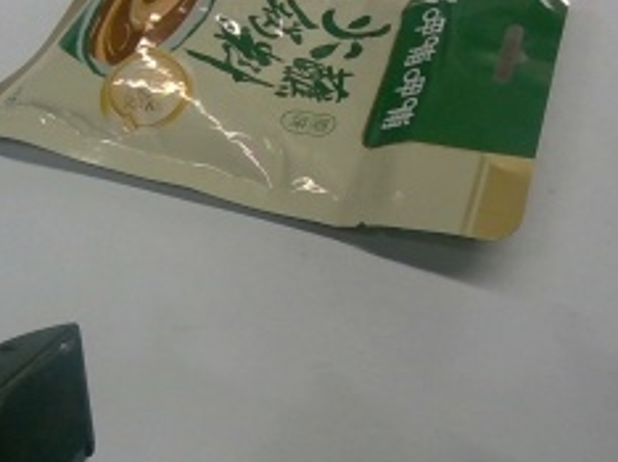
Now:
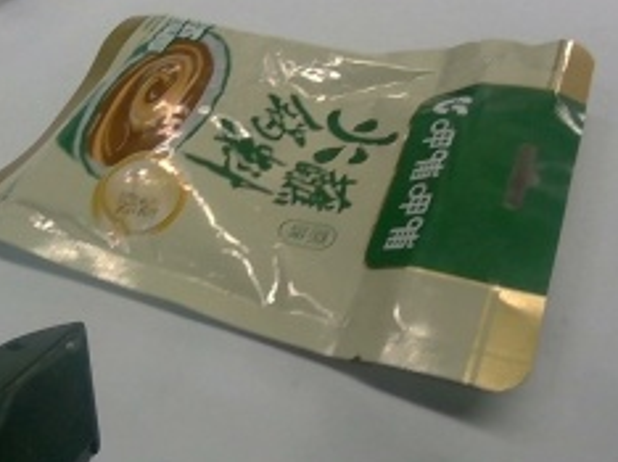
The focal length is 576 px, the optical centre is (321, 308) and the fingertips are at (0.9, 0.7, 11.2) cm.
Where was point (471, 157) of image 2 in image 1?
[462, 39]
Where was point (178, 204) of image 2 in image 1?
[183, 98]
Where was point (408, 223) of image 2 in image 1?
[403, 103]
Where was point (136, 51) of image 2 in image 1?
out of view
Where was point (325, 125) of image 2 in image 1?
[320, 24]
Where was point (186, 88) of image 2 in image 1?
out of view
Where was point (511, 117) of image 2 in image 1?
[498, 1]
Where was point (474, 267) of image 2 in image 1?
[467, 138]
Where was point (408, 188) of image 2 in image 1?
[402, 74]
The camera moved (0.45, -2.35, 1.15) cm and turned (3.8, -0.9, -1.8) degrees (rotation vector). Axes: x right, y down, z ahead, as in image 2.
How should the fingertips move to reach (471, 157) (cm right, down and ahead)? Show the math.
Match in image 1: (462, 39)
Lens distortion: small
Corrected for the turn = (462, 39) rotated by (-3.8, 0.9, 1.8) degrees = (475, 88)
Shift in y = 88 − 157 = -69 px
Pixels from centre = 88 − 308 = -220 px
Depth = (focal length × move down − pixels from centre × move ahead) ÷ shift = (576 × (-2.35) − (-220) × 1.15) ÷ (-69) = (-1353.6 − (-253)) ÷ (-69) = -1100.6 ÷ (-69) = 16.0 cm
Right of the camera = (x − centre x) × depth ÷ focal length = (471 − 321) × 16.0 ÷ 576 = 4.2 cm
Down from the camera = (y − centre y) × depth ÷ focal length = (157 − 308) × 16.0 ÷ 576 = -4.2 cm
Offset = (right, down, depth) − fingertips = (4.2, -4.2, 16.0) − (0.9, 0.7, 11.2) = (3.3, -4.9, 4.8) cm
Would the fingertips close on that exact spot? no
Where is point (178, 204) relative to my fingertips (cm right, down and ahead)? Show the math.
Match in image 1: (183, 98)
Lens distortion: small
Corrected for the turn = (183, 98) rotated by (-3.8, 0.9, 1.8) degrees = (201, 137)
Shift in y = 137 − 204 = -67 px
Pixels from centre = 137 − 308 = -171 px
Depth = (focal length × move down − pixels from centre × move ahead) ÷ shift = (576 × (-2.35) − (-171) × 1.15) ÷ (-67) = (-1353.6 − (-196.65)) ÷ (-67) = -1156.95 ÷ (-67) = 17.3 cm
Right of the camera = (x − centre x) × depth ÷ focal length = (178 − 321) × 17.3 ÷ 576 = -4.3 cm
Down from the camera = (y − centre y) × depth ÷ focal length = (204 − 308) × 17.3 ÷ 576 = -3.1 cm
Offset = (right, down, depth) − fingertips = (-4.3, -3.1, 17.3) − (0.9, 0.7, 11.2) = (-5.2, -3.8, 6.1) cm
Would the fingertips close on that exact spot? no
